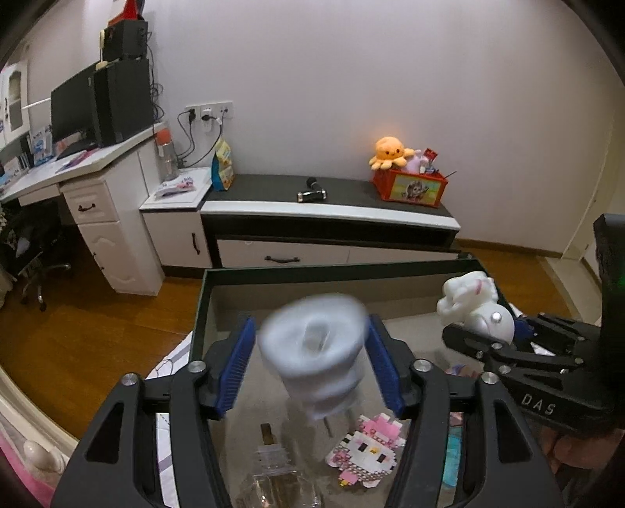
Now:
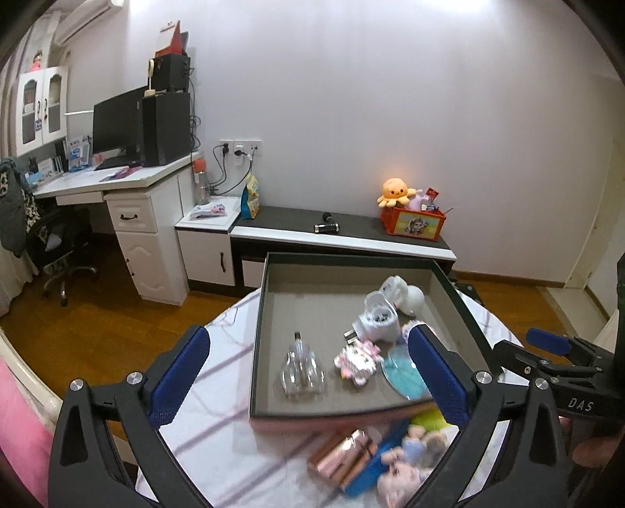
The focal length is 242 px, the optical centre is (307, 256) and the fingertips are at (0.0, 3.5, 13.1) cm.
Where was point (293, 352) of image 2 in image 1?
[262, 468]
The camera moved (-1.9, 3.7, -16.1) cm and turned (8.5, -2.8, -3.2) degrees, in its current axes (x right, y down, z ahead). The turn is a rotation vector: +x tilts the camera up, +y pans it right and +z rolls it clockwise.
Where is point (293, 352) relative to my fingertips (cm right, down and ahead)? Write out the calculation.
Match in image 1: (262, 468)
Lens distortion: too large to triangulate
Estimated depth: about 24.7 cm
Right of the camera: about -1.4 cm
Down from the camera: about 10.3 cm
Offset = (right, down, depth) - fingertips = (-1.4, 10.3, 24.7) - (0.0, 3.5, 13.1) = (-1.4, 6.8, 11.6) cm
Between the fingers? no
